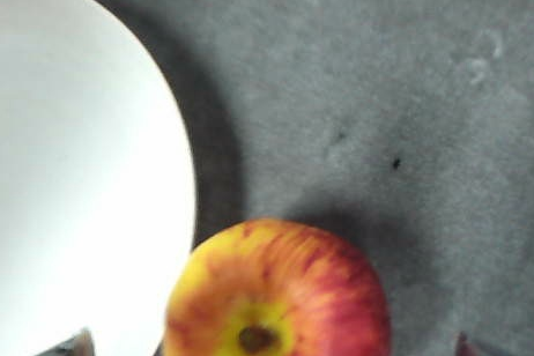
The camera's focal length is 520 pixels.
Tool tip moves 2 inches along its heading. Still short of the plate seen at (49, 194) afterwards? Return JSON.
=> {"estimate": true}
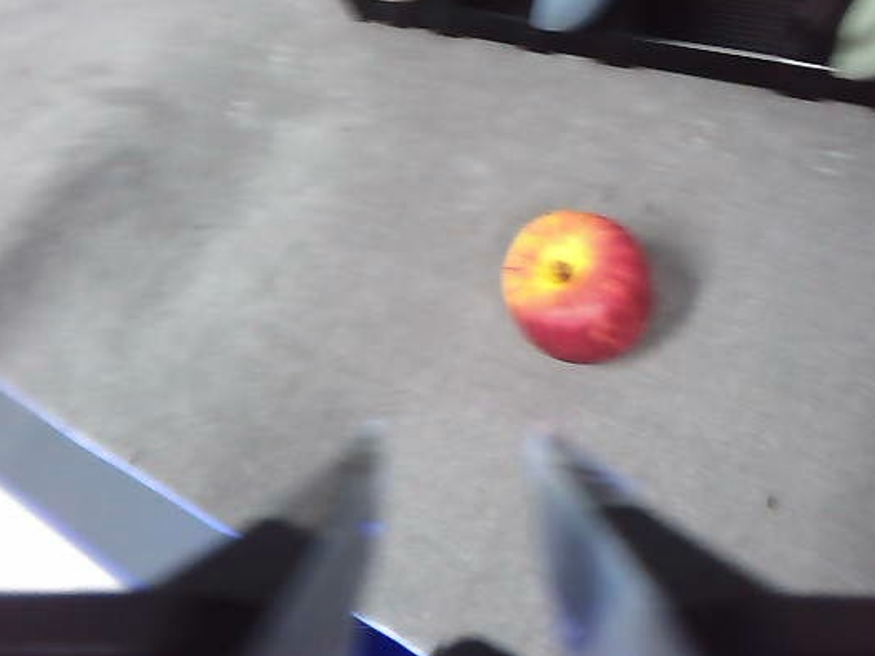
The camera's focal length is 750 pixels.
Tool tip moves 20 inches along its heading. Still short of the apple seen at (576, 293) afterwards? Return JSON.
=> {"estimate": false}
